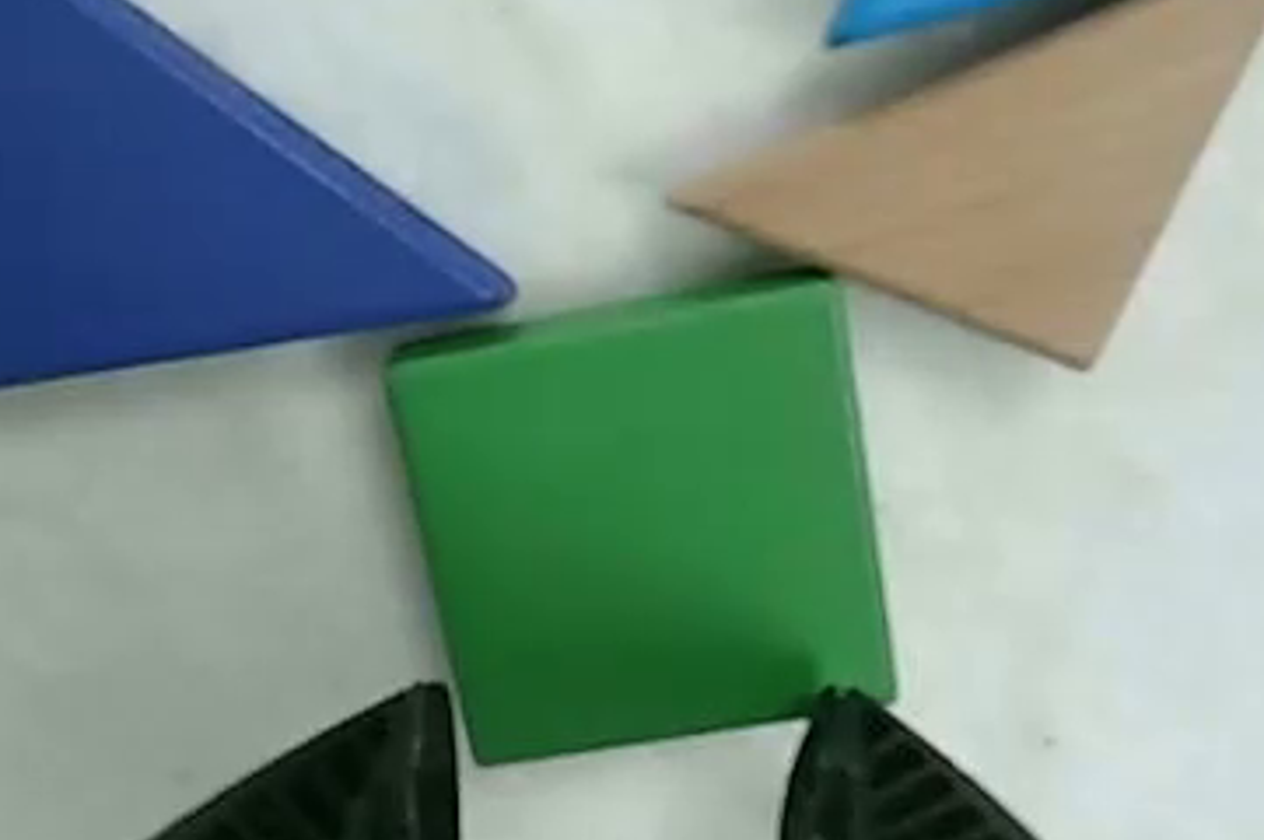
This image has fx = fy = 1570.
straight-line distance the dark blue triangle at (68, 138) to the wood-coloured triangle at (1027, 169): 7.0 centimeters
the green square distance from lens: 12.2 centimeters
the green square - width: 3.5 centimeters
